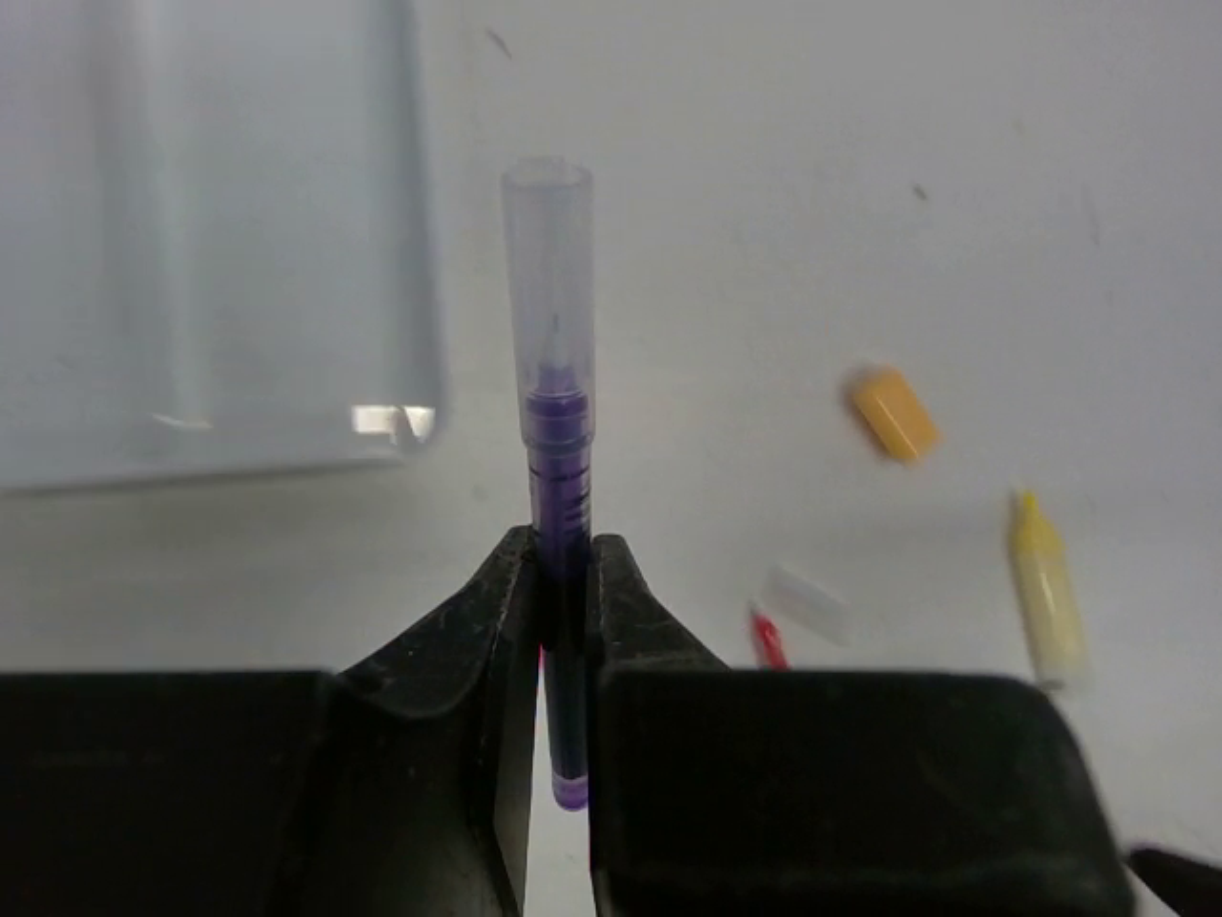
**Question:** Check whether the width of the yellow marker at pixel (1037,549) is under 5cm. Write 1 for yes and 0 for no.
**Answer:** 1

**Question:** Compute the norm of the vector from the red pen at pixel (770,650) to the yellow marker at pixel (1037,549). (in centimeters)
**Answer:** It comes to 14.7cm.

**Question:** Let me know the length of the yellow marker at pixel (1037,549). (in centimeters)
**Answer:** Around 9.7cm, longest side.

